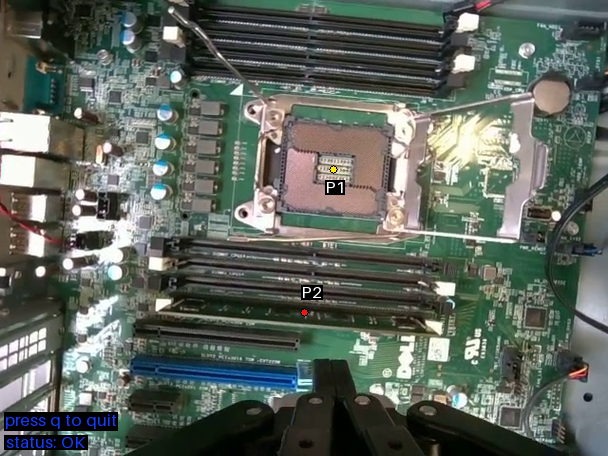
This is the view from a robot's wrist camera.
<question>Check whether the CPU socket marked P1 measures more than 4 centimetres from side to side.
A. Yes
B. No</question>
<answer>A.</answer>
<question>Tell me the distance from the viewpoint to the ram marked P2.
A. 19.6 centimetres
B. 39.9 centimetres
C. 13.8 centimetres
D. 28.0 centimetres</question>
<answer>A.</answer>
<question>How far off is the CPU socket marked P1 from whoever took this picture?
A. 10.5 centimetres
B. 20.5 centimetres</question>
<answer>B.</answer>
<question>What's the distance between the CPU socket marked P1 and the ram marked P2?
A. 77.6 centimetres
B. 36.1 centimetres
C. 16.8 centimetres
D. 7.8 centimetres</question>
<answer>D.</answer>
